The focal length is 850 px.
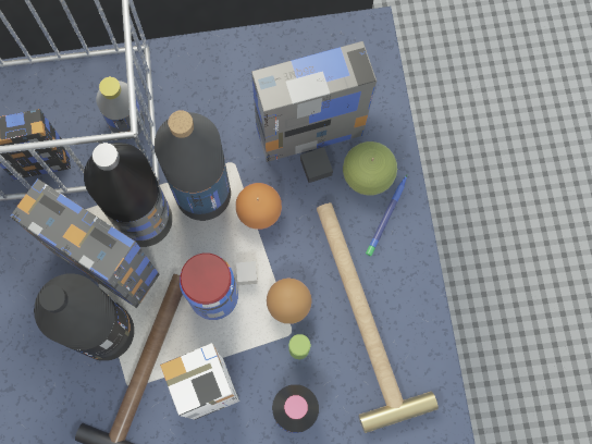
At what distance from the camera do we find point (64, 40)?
1.590 meters

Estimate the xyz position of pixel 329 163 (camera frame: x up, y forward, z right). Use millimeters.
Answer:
(90, 1319, 51)

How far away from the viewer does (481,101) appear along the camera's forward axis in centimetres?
224.7

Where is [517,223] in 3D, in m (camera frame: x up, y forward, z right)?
(-0.004, 2.167, 0.548)

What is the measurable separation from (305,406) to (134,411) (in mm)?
269

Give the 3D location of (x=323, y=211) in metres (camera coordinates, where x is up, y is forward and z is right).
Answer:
(0.016, 1.300, 0.042)

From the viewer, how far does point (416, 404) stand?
1.229 m

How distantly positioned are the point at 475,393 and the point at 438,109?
2.369 feet

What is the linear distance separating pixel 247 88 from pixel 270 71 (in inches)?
8.96

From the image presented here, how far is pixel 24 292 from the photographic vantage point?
128.5 cm

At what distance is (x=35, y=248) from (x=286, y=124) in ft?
1.452

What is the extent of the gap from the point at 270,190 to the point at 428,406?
0.383 meters

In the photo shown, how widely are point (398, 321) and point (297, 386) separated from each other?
0.208 meters

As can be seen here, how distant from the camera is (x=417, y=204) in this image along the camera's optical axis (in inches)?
52.38

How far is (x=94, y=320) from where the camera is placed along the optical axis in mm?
1034

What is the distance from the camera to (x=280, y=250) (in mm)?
1308

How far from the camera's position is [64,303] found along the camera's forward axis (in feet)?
3.196

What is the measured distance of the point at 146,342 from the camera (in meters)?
1.250
